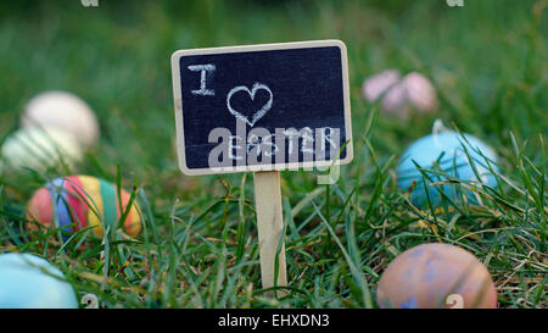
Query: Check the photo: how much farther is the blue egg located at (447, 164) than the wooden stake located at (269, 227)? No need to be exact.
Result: 80 mm
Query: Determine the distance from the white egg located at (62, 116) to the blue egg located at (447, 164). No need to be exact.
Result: 301 mm
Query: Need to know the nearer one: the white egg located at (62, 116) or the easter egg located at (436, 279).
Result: the easter egg
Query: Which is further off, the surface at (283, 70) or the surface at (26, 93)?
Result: the surface at (26, 93)
